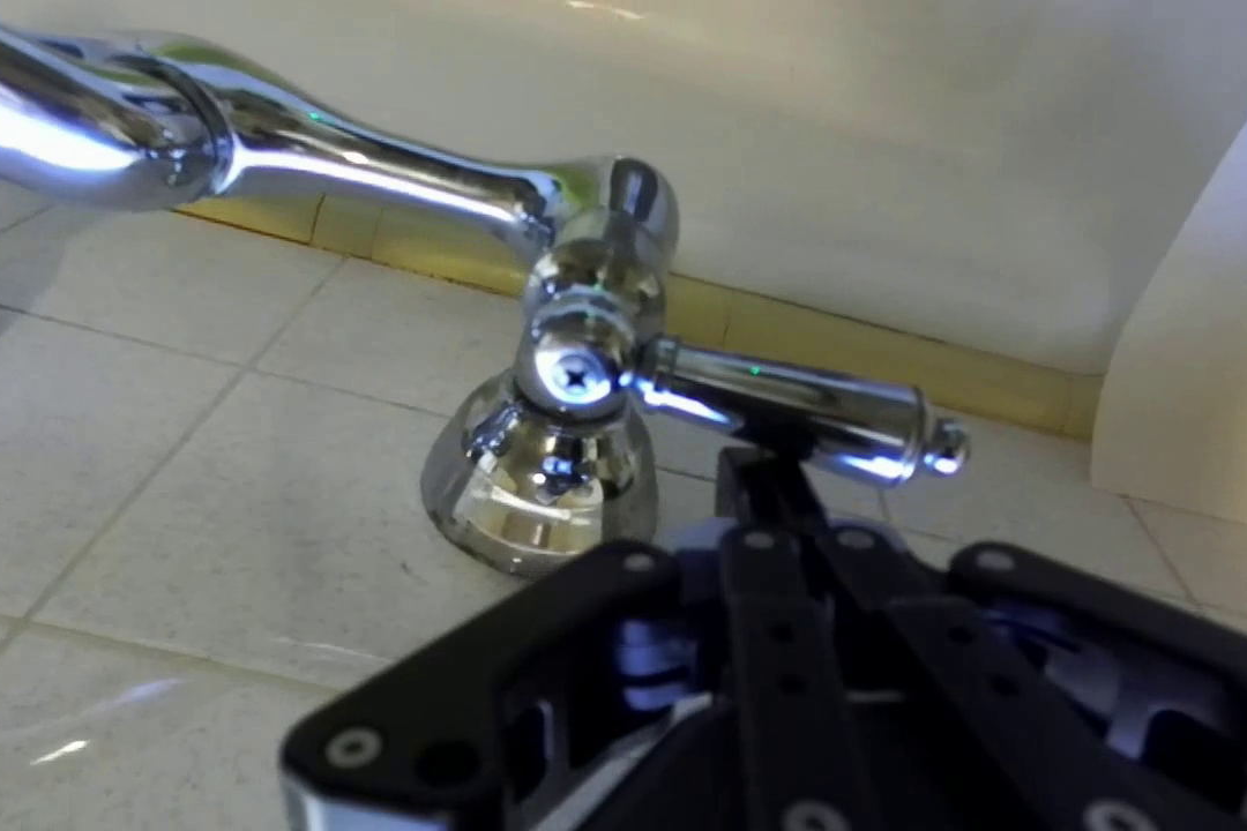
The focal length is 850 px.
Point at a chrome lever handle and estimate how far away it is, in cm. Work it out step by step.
Position in the image: (857, 425)
Opposite edges: (635, 382), (968, 452)
Size in pixels = sqrt((968 - 635)^2 + (452 - 382)^2) = 340 px
True size: about 6.0 cm
Depth = focal length * true size / size in pixels = 850 * 6.0 / 340 = 15.0 cm
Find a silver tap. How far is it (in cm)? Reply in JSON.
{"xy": [139, 122], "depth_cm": 17.2}
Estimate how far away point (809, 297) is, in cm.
36.7
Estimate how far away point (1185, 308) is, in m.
0.331
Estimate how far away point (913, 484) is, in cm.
31.4
